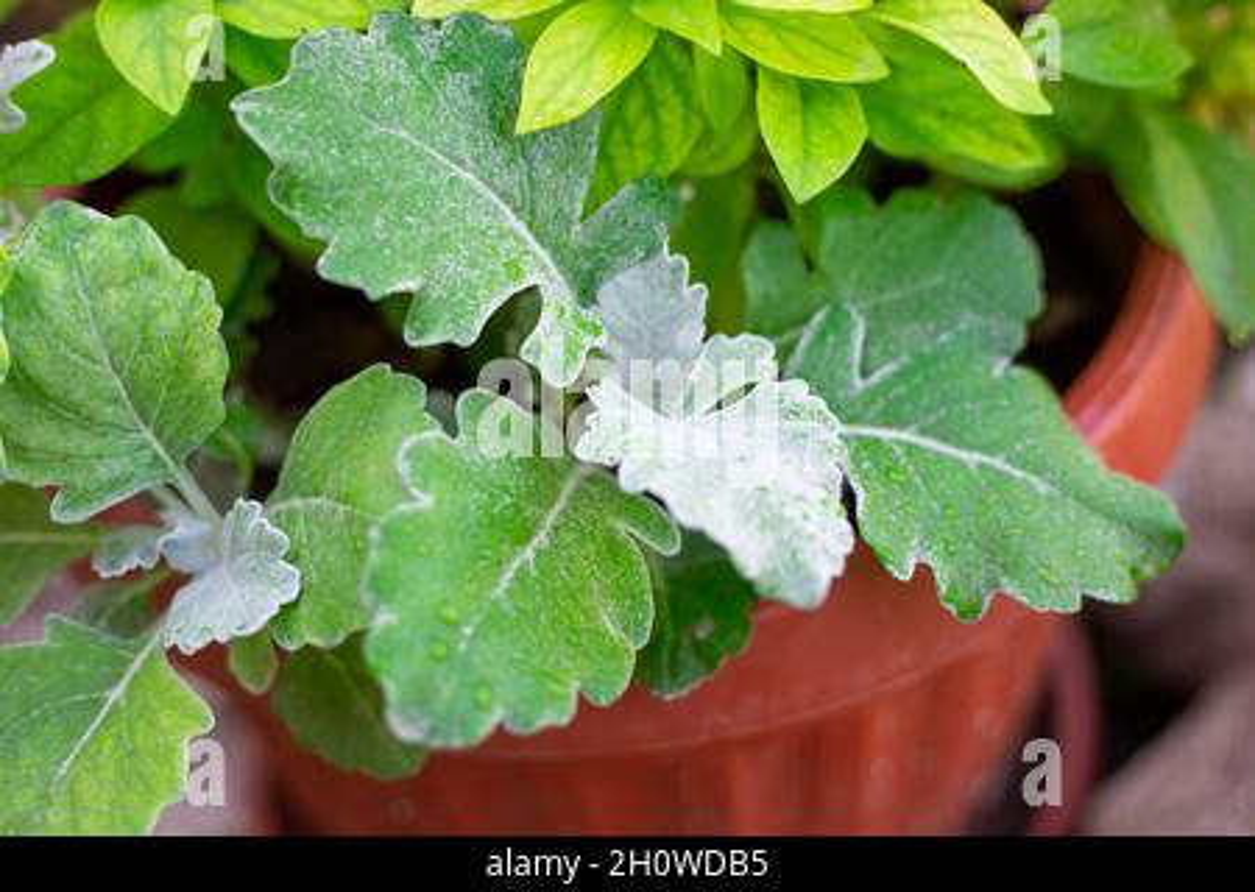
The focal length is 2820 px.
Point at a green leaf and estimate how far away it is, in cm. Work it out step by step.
Position in the image: (444, 185)
Edge pixels: (294, 73), (595, 291)
Apparent size = sqrt((595 - 294)**2 + (291 - 73)**2) = 372 px
Physical size ~ 6.7 cm
Depth = focal length * physical size / apparent size = 2820 * 6.7 / 372 = 50.8 cm
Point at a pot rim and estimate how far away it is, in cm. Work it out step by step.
Position in the image: (1089, 411)
Edge pixels: (458, 756), (1206, 310)
Apparent size = sqrt((1206 - 458)**2 + (756 - 310)**2) = 871 px
Physical size ~ 18.8 cm
Depth = focal length * physical size / apparent size = 2820 * 18.8 / 871 = 60.9 cm
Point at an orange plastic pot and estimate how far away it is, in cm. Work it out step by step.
Position in the image: (807, 675)
Edge pixels: (305, 826), (1208, 374)
Apparent size = sqrt((1208 - 305)**2 + (826 - 374)**2) = 1010 px
Physical size ~ 22.5 cm
Depth = focal length * physical size / apparent size = 2820 * 22.5 / 1010 = 62.8 cm
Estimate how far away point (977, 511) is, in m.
0.54
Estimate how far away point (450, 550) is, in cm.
48.4
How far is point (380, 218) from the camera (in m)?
0.50
